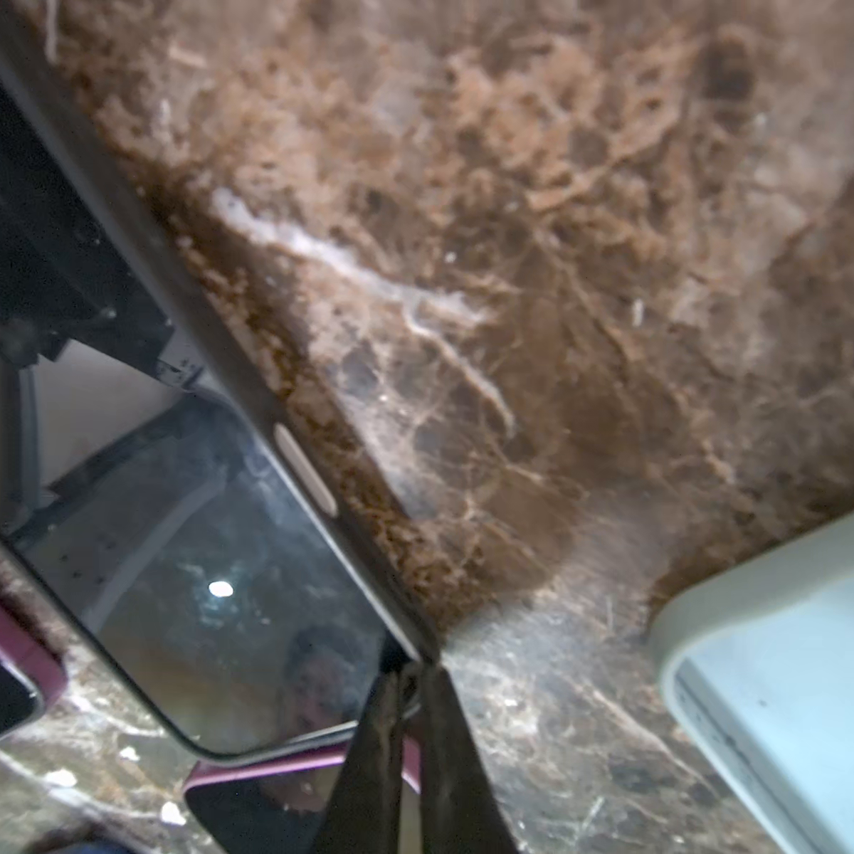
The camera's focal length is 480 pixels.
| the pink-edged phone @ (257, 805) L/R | Left. |
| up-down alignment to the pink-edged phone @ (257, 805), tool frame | 1.9 inches down. |
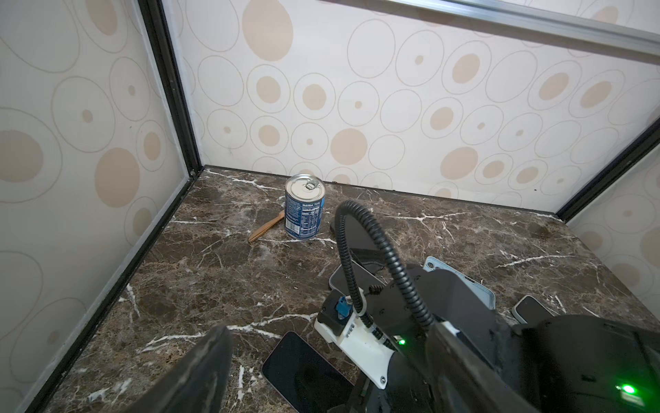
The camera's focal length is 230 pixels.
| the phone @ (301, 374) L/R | Left. |
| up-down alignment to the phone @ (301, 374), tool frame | 10.7 inches down. |
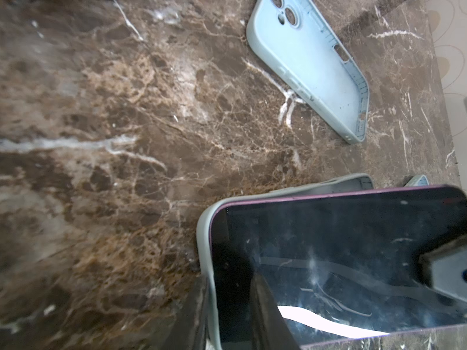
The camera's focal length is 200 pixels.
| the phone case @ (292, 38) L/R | Right. |
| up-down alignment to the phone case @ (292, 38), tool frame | 4.3 inches up. |
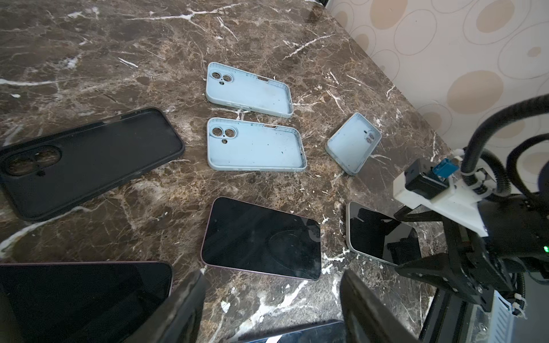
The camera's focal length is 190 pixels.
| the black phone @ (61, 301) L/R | Left. |
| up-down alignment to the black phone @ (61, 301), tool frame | 2.6 inches down. |
